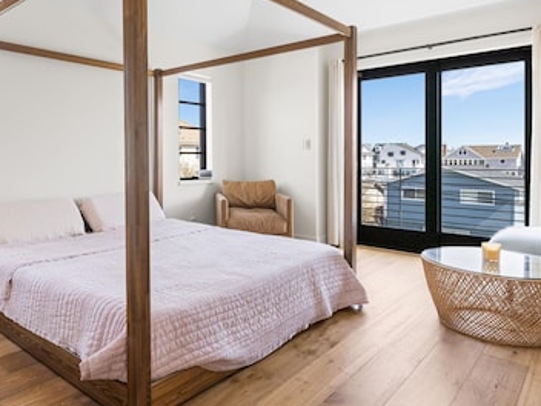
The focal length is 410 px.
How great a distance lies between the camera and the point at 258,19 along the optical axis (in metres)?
4.68

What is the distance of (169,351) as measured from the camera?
177 cm

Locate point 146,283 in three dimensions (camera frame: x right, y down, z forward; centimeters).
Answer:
(-50, 32, 162)

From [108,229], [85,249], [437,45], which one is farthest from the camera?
[437,45]

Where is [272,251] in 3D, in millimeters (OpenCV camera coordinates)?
(-11, 316, 2854)

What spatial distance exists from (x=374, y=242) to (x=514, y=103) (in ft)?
6.60

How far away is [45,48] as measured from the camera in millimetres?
3162

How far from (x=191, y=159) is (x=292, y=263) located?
278cm

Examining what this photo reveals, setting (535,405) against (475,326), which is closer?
(535,405)

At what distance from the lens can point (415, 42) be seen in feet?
15.1

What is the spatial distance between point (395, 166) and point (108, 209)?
328cm

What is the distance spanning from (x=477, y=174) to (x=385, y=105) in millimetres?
1205

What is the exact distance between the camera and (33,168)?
10.5 ft

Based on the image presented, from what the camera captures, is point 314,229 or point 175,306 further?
point 314,229

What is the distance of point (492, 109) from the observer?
4431 mm

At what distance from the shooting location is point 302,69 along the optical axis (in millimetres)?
5040

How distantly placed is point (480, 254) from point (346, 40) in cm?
177

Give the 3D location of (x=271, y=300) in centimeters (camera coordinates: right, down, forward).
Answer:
(-2, 53, 236)

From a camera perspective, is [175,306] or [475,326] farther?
[475,326]

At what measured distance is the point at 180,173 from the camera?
15.8 feet

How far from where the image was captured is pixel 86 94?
357 cm

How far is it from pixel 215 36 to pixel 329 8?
4.40ft

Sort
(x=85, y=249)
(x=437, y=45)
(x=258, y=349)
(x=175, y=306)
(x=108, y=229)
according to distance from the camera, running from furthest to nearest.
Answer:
(x=437, y=45) → (x=108, y=229) → (x=85, y=249) → (x=258, y=349) → (x=175, y=306)
